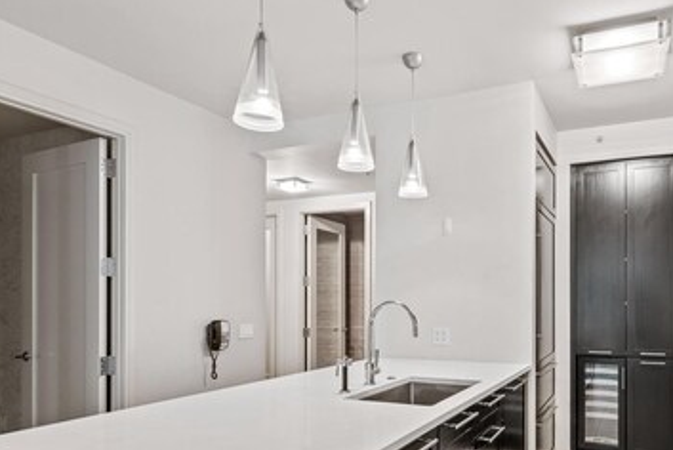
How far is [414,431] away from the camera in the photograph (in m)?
1.55

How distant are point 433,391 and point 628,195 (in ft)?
8.25

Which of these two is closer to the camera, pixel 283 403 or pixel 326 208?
pixel 283 403

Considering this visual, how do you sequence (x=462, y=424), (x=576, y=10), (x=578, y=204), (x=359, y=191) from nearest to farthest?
(x=462, y=424) < (x=576, y=10) < (x=578, y=204) < (x=359, y=191)

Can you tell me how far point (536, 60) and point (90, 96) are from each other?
2635mm

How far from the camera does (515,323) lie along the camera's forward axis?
10.5 feet

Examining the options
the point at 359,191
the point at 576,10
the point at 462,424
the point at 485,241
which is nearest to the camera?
the point at 462,424

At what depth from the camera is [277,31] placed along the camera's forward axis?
120 inches

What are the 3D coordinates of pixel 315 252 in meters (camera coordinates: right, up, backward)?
(-0.21, -0.37, -6.70)

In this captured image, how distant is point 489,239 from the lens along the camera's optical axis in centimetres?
341

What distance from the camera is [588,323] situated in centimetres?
399

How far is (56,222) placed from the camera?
391cm

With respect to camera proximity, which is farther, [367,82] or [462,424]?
[367,82]

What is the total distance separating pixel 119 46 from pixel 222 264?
5.19ft

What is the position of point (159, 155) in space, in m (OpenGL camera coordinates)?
(-1.15, 0.44, -3.90)

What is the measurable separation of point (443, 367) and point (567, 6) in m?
2.04

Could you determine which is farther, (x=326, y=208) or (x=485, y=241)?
(x=326, y=208)

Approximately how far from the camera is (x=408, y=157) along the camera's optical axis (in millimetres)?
2819

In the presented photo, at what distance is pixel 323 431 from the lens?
5.19 feet

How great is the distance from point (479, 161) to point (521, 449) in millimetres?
1863

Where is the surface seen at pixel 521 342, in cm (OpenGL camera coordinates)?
(119, -75, -318)

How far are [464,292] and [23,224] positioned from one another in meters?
3.13

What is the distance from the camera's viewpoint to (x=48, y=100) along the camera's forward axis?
3293 mm
